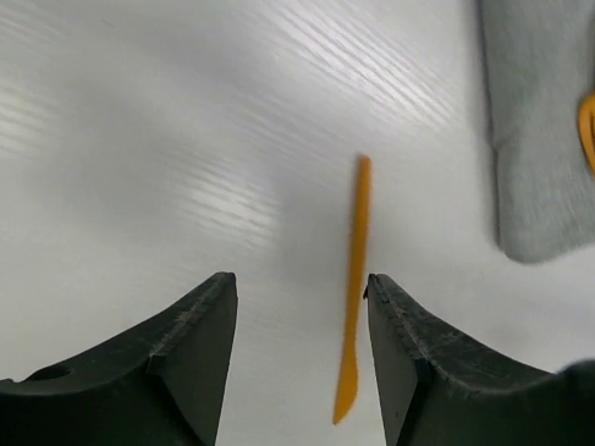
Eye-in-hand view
Pick the farther one: the spot at <472, 203> or the spot at <208, 146>. Answer in a sentence.
The spot at <472, 203> is more distant.
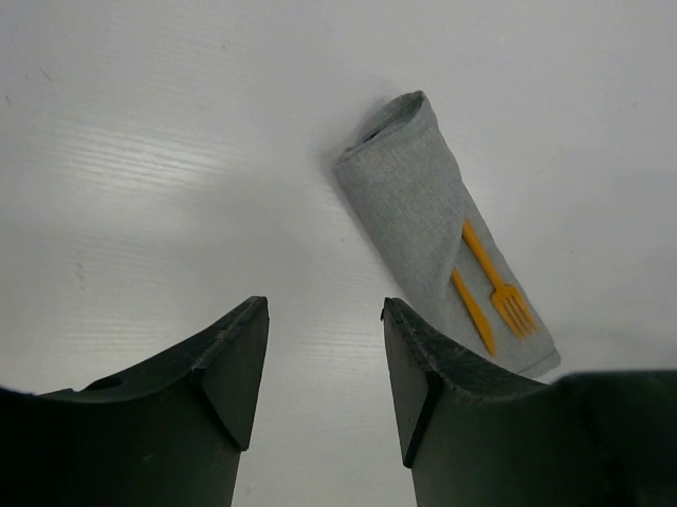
Pick the farther one: the spot at <8, 242> or the spot at <527, 93>. Answer in a sentence.
The spot at <527, 93> is more distant.
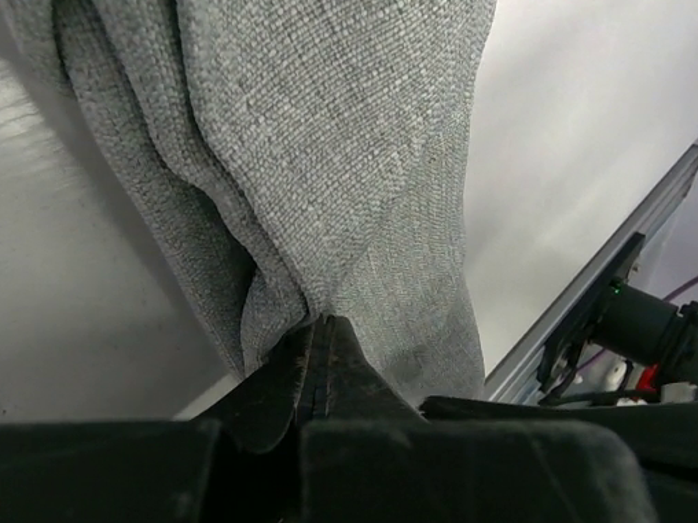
Pick the farther one: the spot at <385, 223> or the spot at <153, 209>. Answer in a sentence.
The spot at <385, 223> is more distant.
